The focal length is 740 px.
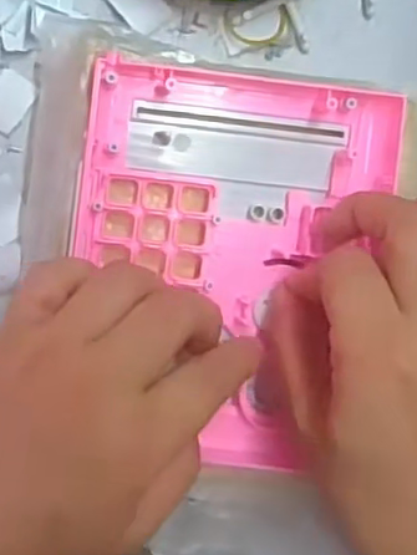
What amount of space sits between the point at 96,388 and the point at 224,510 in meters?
0.109

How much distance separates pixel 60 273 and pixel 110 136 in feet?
0.218

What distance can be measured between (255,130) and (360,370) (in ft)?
0.378

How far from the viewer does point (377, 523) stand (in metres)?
0.279

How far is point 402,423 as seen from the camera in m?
0.266

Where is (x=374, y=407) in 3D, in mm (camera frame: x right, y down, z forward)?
(54, 42, 267)

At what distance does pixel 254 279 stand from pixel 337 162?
0.205ft

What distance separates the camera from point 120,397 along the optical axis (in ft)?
0.862

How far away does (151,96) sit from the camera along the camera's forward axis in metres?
0.310

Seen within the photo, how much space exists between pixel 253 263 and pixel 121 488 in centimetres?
11.6

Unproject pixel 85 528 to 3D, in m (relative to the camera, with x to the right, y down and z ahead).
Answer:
(-0.042, 0.083, 0.260)

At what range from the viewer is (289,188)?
1.080 ft

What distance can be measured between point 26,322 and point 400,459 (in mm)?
137

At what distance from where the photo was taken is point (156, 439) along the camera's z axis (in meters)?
0.265

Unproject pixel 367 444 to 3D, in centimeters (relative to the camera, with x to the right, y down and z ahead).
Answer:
(5.3, 5.5, 27.0)

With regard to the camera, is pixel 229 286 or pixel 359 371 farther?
pixel 229 286

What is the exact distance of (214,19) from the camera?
0.340 meters

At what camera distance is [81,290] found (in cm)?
27.4

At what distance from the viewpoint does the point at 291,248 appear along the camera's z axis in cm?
33.1
